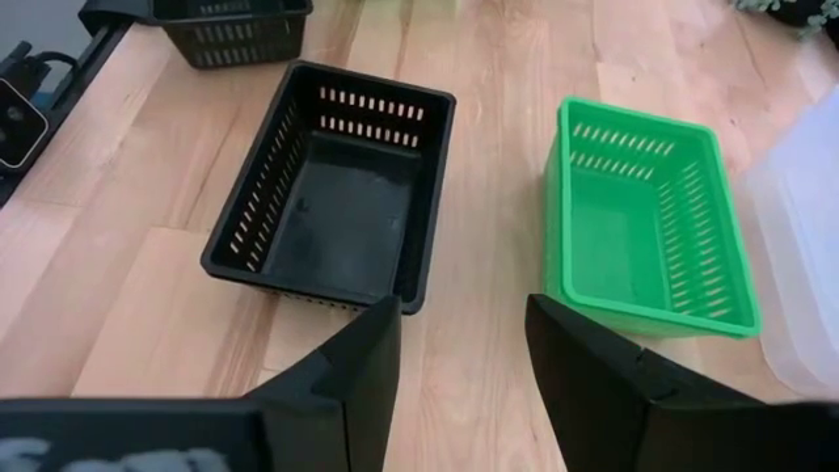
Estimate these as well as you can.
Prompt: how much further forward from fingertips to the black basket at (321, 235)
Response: 17.0 cm

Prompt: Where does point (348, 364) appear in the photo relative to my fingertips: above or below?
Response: below

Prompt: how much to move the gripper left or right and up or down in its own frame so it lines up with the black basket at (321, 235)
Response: 7.8 cm to the left / 4.2 cm down

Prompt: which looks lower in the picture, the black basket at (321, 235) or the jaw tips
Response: the jaw tips

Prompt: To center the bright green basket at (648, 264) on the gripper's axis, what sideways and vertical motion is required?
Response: 15.0 cm to the right / 6.8 cm down

